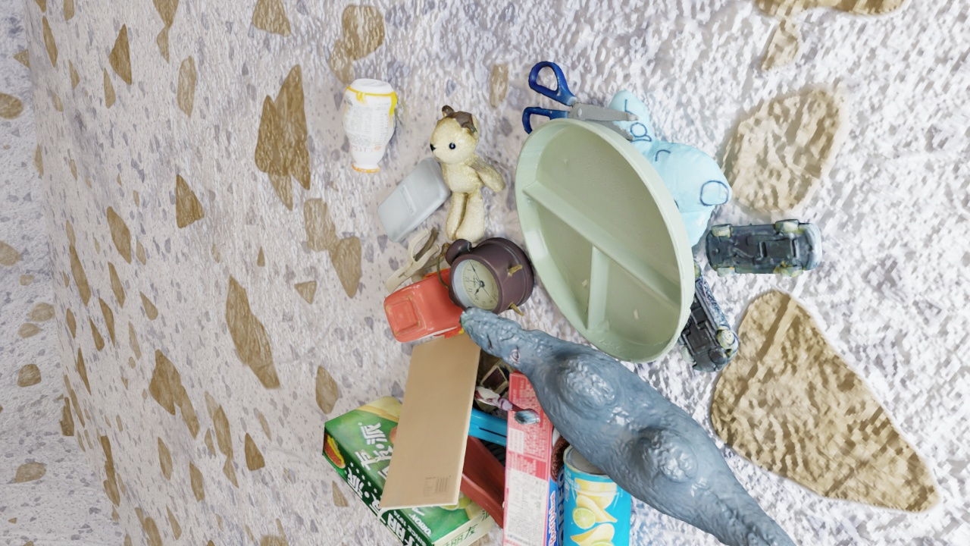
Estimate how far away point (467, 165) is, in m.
0.719
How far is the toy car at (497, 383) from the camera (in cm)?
80.8
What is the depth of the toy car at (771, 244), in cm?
54.0
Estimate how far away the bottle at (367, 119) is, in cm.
84.9
